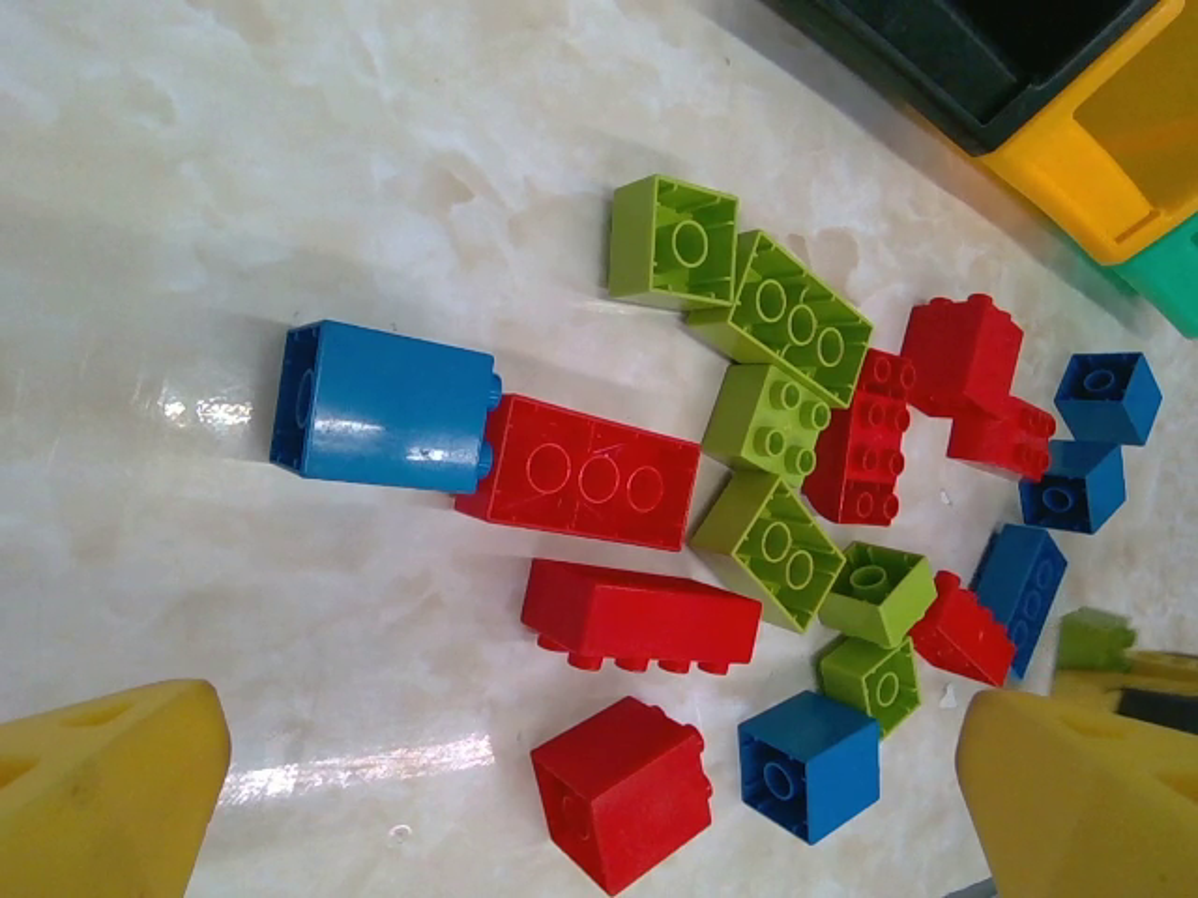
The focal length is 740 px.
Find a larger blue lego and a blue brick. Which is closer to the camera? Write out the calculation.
Larger blue lego: pixel (1021, 571), depth ~ 33.1 cm
Blue brick: pixel (1109, 393), depth ~ 36.7 cm
Compare the depths: 33.1 < 36.7
Closer to the camera: larger blue lego
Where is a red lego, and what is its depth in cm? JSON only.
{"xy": [626, 790], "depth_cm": 19.7}
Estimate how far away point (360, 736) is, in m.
0.19
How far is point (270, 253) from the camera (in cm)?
16.7
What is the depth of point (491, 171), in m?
0.20
